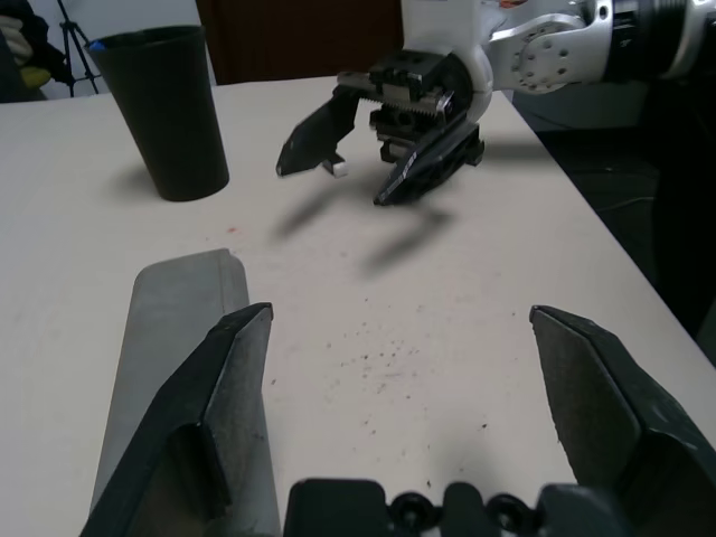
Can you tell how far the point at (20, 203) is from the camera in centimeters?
I'd estimate 37.5 cm.

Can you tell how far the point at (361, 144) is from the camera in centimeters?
I'd estimate 41.3 cm.

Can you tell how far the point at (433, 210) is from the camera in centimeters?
I'd estimate 30.6 cm.

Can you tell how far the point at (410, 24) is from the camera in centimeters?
I'd estimate 26.8 cm.

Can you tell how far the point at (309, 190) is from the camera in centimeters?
I'd estimate 34.8 cm.

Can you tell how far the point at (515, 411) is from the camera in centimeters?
I'd estimate 17.6 cm.

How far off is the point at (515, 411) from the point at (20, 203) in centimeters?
~42.6 cm

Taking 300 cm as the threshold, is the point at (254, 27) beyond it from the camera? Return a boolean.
False

